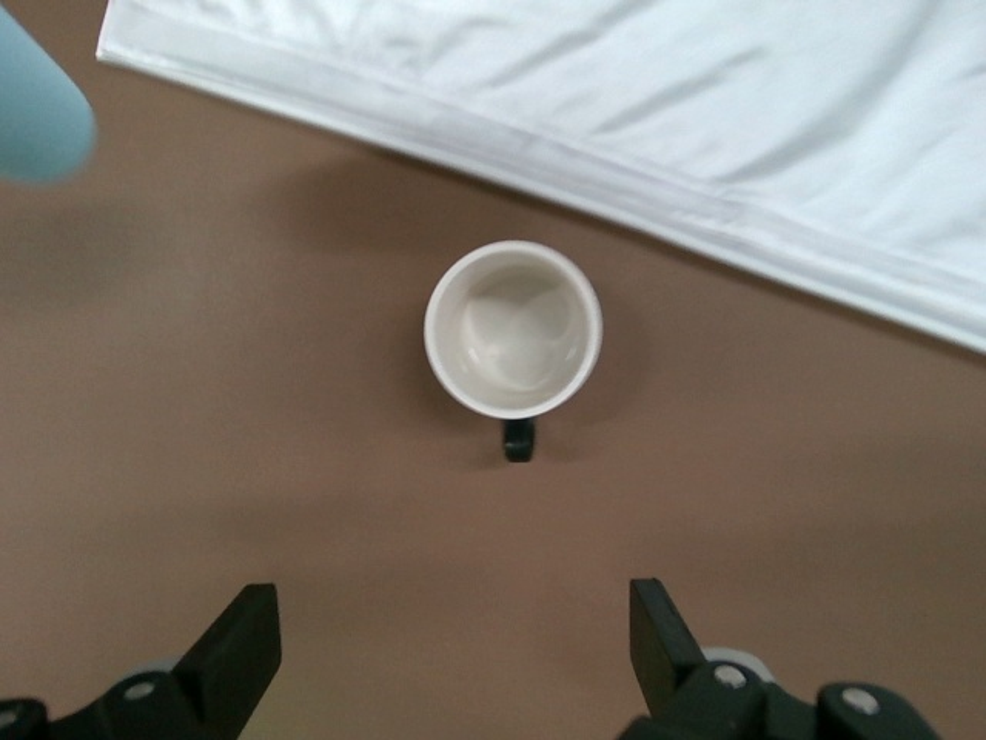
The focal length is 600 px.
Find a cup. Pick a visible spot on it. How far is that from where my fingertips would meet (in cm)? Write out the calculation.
Where the fingertips would meet: at (457, 589), depth ≈ 16.4 cm
Cup: at (512, 316), depth ≈ 39.1 cm
Ahead = object depth - fingertip depth = 39.1 - 16.4 = 22.7 cm
Right of the fingertips ≈ 2.1 cm
Down from the fingertips ≈ -9.6 cm
Distance = √(ahead² + right² + down²) = √(22.7² + 2.1² + (-9.6)²) = 24.7 cm
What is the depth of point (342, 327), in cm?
41.6
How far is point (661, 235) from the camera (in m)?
0.381
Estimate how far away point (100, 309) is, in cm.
43.8
